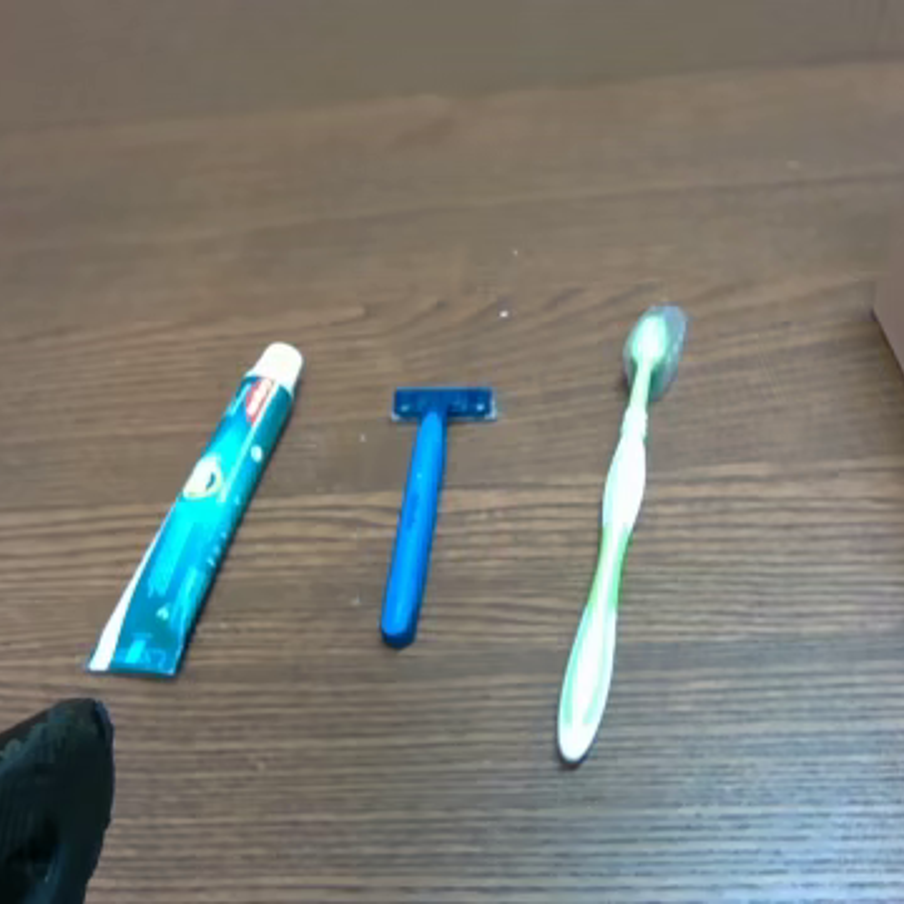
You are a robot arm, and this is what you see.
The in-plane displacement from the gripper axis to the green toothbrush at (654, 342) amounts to 5 cm to the right and 3 cm down.
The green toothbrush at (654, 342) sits 25 cm from the gripper's fingertips.
